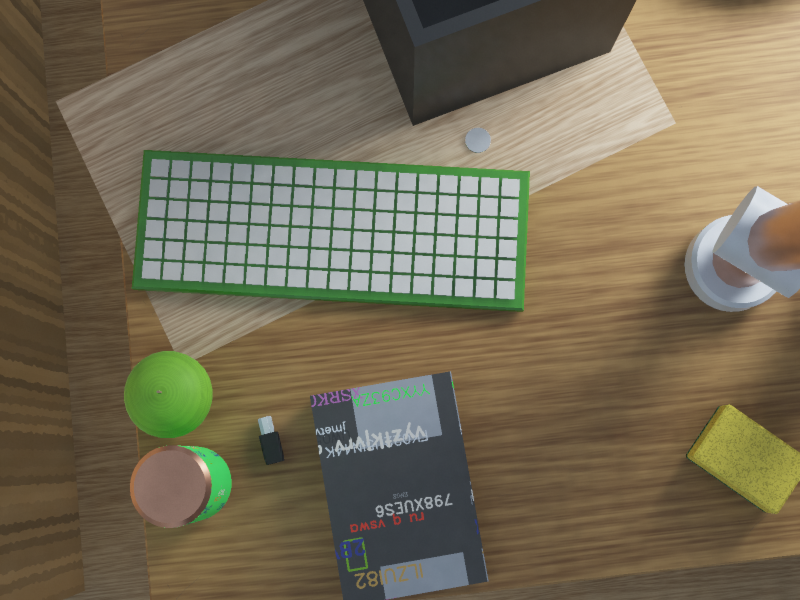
If you stretched a string from the plug at pixel column 270, row 441 straight to the sponge at pixel column 747, row 459, how long would it be in millimeters? A rough figure will do. Number only. 422
camera to the keyboard at pixel column 332, row 230 distance pls
Report lengths in millimeters. A rough figure will do. Number only. 1109
What distance is the point at column 391, row 38 from the camera at in millimeters? A rough figure will do. Number only. 1043
Let me know the depth of the sponge at pixel column 747, row 459. Report lengths in millimeters. A rough figure will do. Number only. 1061
Please tell me the depth of the plug at pixel column 270, row 441 as seen from the camera. Report lengths in millimeters. A rough figure will do. Number only. 1086
What's the 3D distance the point at column 432, row 255 to the keyboard at pixel column 332, row 230 in millimeters? A rough figure will do. Number only. 94
